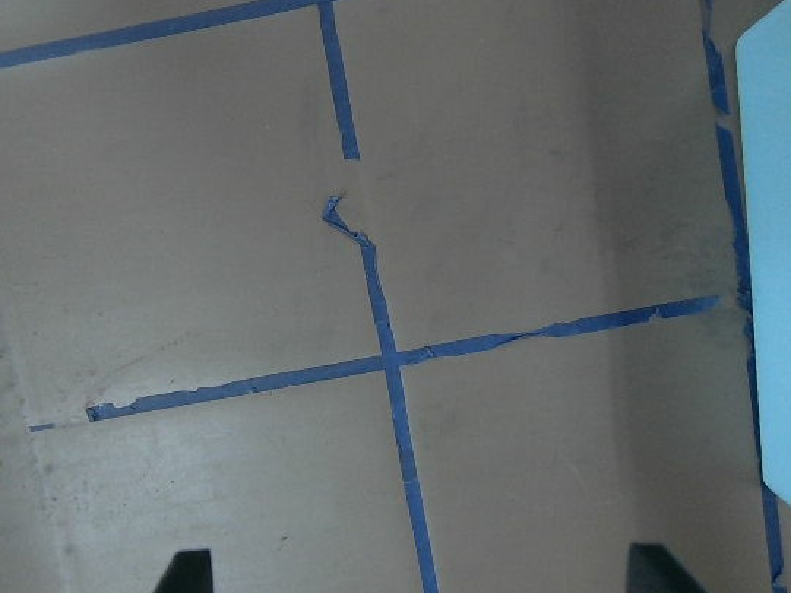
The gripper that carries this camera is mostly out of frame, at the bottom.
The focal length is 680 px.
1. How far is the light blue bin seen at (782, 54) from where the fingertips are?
~0.38 m
